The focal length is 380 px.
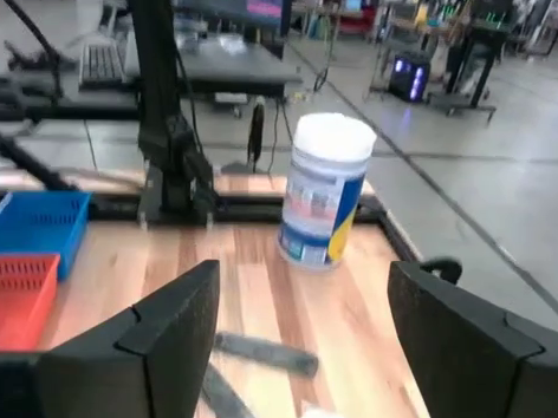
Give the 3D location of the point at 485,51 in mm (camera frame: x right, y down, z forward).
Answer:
(2284, -1750, 4289)

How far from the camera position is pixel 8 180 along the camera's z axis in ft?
2.177

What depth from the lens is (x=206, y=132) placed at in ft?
10.308

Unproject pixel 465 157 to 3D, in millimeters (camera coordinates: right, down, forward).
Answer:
(1629, -451, 3393)

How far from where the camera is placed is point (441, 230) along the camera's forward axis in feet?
7.619

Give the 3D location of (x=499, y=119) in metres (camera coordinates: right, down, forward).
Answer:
(2.545, -1.032, 4.477)

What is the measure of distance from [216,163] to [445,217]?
1567mm

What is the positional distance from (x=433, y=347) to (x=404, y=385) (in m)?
0.404

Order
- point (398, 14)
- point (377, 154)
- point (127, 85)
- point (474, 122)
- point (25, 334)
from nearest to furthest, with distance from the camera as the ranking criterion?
point (25, 334) → point (127, 85) → point (377, 154) → point (474, 122) → point (398, 14)

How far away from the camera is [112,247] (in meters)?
0.566

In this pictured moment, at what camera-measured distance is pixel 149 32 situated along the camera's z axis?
18.85 inches

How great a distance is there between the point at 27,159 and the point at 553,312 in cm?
218.8

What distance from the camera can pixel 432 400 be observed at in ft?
0.275

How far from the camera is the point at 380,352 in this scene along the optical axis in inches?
18.47

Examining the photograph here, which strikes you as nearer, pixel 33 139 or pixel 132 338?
pixel 132 338

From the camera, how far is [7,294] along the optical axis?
0.459 m

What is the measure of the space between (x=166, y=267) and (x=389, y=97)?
474.8 cm

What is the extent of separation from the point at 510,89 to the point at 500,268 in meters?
4.440

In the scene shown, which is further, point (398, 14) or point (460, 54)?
point (398, 14)

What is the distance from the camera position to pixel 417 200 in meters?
2.624

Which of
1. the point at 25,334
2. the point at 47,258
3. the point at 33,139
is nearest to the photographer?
the point at 25,334

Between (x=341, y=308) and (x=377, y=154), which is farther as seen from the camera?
(x=377, y=154)

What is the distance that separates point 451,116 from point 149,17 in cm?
455.2
